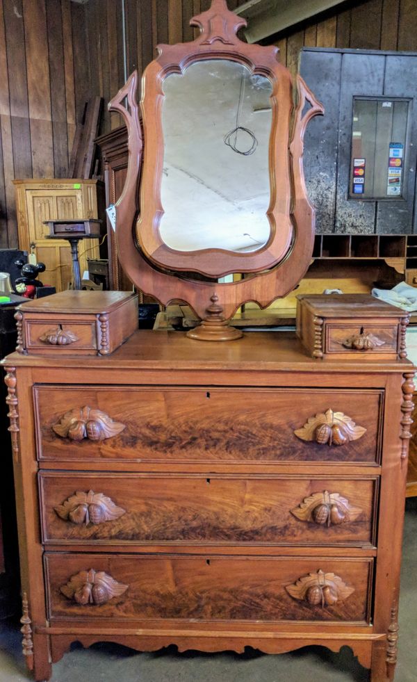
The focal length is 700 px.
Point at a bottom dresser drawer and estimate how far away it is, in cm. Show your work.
Pixel: (208, 589)
Endpoints: (47, 586), (370, 591)
Apparent size = √((370 − 47)² + (591 − 586)²) = 323 px
Physical size ≈ 85.8 cm
Distance = focal length × physical size ÷ apparent size = 700 × 85.8 ÷ 323 = 185.9 cm
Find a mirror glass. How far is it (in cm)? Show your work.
Pixel: (216, 158)
Endpoints: (215, 247), (216, 59)
Apparent size = √((216 − 215)² + (247 − 59)²) = 188 px
Physical size ≈ 54.2 cm
Distance = focal length × physical size ÷ apparent size = 700 × 54.2 ÷ 188 = 201.8 cm
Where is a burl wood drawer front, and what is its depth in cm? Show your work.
Pixel: (206, 425)
Endpoints: (37, 422), (379, 425)
Apparent size = √((379 − 37)² + (425 − 422)²) = 342 px
Physical size ≈ 87.4 cm
Distance = focal length × physical size ÷ apparent size = 700 × 87.4 ÷ 342 = 178.9 cm
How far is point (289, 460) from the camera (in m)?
1.80
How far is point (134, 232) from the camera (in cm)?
199.1
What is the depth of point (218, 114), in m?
2.04
